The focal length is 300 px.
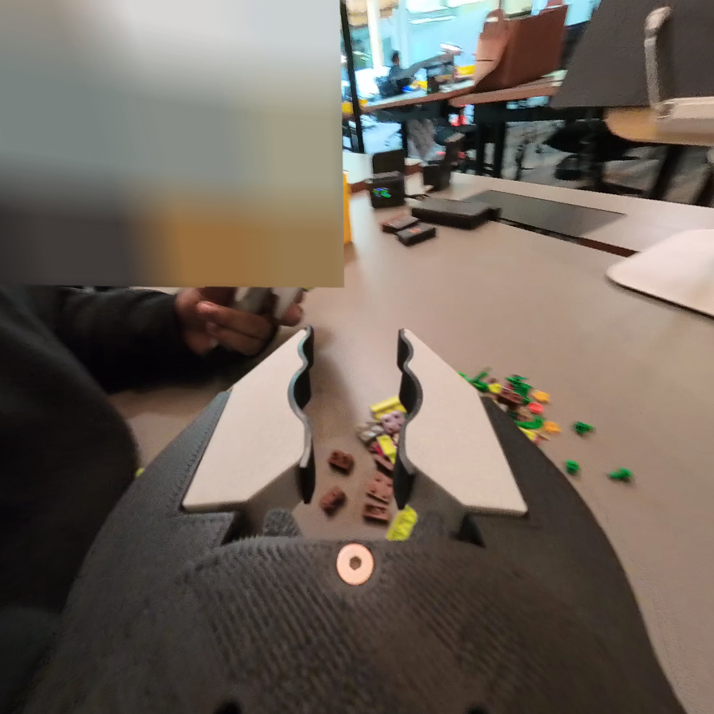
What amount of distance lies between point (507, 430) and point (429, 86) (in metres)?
2.761

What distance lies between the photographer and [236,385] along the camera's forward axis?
9.5cm

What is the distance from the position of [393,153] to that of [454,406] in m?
0.666

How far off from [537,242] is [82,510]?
530 mm

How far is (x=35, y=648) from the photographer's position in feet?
0.431

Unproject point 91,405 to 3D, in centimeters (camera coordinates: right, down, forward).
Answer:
(-20.7, 3.8, 23.3)

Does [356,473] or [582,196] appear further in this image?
[582,196]

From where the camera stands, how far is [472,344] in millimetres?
280

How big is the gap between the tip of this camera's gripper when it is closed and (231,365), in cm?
21.8

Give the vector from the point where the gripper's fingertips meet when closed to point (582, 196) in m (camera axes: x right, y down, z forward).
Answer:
(0.366, -0.247, 0.335)

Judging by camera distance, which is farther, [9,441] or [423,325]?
[423,325]

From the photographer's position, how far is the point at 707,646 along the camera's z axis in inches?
4.83

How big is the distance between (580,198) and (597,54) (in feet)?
0.809

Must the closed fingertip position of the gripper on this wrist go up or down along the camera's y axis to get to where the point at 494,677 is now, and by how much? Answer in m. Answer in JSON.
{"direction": "down", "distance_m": 0.056}

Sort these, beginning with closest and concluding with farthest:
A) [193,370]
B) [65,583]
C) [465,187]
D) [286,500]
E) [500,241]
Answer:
[286,500] < [65,583] < [193,370] < [500,241] < [465,187]

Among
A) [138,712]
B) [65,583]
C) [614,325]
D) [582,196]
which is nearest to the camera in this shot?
[138,712]

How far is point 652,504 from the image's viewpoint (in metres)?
0.162

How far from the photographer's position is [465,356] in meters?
0.271

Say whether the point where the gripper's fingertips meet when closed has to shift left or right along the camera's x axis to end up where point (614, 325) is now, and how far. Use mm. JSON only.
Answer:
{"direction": "right", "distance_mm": 228}

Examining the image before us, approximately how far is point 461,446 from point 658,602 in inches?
6.00

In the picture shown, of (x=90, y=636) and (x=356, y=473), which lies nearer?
(x=90, y=636)

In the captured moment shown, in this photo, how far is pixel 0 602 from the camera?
5.53 inches

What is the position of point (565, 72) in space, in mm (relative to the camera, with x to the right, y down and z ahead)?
(215, -293, 308)

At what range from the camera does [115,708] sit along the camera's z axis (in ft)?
0.120

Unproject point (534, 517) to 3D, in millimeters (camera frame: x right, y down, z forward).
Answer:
(36, 32, 61)

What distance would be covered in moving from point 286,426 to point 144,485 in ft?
0.107

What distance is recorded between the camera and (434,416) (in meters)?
0.084
